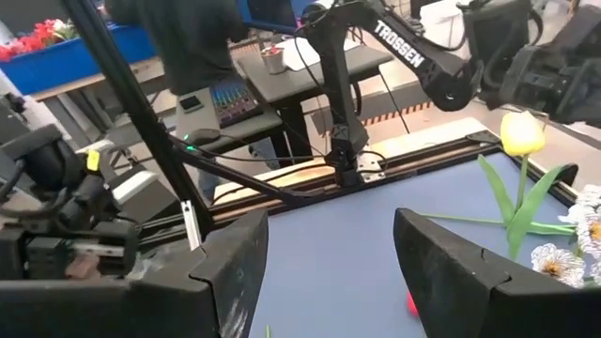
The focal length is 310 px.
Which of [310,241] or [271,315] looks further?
[310,241]

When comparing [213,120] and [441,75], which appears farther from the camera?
[213,120]

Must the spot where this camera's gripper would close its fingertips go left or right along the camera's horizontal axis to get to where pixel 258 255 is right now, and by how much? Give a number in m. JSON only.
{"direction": "left", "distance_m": 0.024}

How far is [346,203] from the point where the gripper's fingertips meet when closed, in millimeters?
619

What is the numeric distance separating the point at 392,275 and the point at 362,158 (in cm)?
33.3

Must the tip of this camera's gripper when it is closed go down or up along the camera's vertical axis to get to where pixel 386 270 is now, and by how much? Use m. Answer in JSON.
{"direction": "down", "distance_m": 0.165}

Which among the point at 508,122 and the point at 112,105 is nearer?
the point at 508,122

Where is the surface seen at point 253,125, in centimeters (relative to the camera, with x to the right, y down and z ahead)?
(-17.2, -14.9, 100.4)

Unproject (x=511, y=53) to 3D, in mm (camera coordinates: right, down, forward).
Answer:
(267, -151, 390)

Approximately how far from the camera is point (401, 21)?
0.466 metres

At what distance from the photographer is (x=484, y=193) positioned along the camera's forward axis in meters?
0.646

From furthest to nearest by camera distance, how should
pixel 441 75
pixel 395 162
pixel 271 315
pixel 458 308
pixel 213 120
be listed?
1. pixel 213 120
2. pixel 395 162
3. pixel 271 315
4. pixel 441 75
5. pixel 458 308

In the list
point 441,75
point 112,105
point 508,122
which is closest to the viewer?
point 508,122

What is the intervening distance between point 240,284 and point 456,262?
0.051 metres

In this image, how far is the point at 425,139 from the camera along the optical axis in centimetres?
84.3

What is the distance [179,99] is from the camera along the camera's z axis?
136.7 cm

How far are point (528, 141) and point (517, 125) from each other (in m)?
0.020

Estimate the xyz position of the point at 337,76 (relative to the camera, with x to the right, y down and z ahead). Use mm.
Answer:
(61, -178, 577)

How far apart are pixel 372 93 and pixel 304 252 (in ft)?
9.126

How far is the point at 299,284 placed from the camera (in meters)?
0.573

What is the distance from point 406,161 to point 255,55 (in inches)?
36.27

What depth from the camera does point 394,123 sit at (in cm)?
258.3

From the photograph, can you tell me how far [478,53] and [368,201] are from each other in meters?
0.385

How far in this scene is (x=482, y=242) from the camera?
0.555 m

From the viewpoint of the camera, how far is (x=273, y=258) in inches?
25.02

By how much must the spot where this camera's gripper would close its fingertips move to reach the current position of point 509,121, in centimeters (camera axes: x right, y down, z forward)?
(19.5, -6.8, 19.5)

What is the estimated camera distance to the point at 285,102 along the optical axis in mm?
978
